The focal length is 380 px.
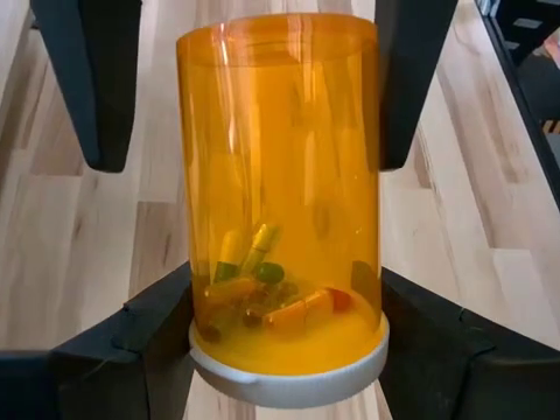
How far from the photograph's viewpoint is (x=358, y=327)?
0.074m

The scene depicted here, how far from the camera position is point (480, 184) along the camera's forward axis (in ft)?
1.231

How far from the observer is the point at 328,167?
0.071 metres

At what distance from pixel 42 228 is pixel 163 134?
0.119 m

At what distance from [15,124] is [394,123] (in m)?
0.315

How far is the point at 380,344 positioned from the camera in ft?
0.253

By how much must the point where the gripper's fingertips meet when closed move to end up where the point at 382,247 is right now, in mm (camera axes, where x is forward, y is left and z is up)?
(211, -83, -12)

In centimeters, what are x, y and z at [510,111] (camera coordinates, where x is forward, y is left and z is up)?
(43.0, -25.1, 10.8)

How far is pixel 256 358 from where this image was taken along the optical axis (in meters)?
0.071

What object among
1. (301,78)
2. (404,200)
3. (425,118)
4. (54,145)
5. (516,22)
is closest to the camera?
(301,78)

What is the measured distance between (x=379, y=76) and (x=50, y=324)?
0.253 m

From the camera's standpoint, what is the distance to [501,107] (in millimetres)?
429

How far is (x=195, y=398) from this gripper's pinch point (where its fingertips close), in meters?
0.176

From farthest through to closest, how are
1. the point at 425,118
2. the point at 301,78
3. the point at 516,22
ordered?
the point at 516,22, the point at 425,118, the point at 301,78

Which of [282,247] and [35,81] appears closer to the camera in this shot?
[282,247]

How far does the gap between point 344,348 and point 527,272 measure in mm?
346

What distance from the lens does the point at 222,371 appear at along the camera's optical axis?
0.237 feet

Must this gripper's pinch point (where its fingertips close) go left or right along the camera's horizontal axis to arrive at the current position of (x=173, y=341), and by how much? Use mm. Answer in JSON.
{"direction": "left", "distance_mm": 23}

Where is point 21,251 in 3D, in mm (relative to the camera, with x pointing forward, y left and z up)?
(248, 180, -29)

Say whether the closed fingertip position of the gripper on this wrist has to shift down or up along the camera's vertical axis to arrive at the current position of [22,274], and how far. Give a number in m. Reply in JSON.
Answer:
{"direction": "down", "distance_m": 0.024}

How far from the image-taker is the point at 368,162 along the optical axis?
2.98 inches

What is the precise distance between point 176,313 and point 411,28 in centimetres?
7.1

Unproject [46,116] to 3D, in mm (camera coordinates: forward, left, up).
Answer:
(294, 191, 77)

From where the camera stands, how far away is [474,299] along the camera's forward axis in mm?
323

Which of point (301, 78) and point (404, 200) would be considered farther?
point (404, 200)

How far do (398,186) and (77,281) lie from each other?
0.905 feet
